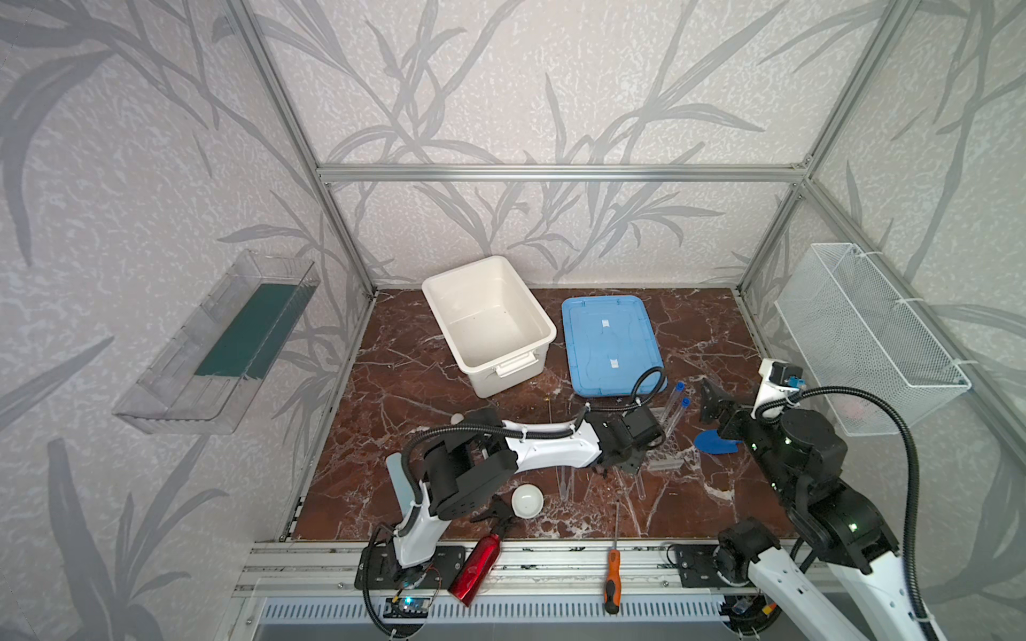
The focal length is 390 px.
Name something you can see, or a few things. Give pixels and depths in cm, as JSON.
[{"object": "orange handled screwdriver", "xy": [612, 586], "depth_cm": 71.3}, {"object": "red spray bottle", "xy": [473, 575], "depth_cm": 70.8}, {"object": "small white bowl", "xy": [527, 499], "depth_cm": 82.5}, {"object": "white plastic storage bin", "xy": [500, 334], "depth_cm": 111.8}]
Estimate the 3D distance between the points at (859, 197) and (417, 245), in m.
1.093
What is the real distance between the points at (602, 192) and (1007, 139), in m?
0.698
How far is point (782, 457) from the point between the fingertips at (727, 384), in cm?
20.0
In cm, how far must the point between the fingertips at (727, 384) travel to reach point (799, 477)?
21.9
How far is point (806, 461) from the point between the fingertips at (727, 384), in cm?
22.1
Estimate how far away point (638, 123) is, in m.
0.901
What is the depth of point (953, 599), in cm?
65.1
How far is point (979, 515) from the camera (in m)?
0.613
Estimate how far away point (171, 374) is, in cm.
61.3
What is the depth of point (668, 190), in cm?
103.6
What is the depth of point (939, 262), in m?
0.679
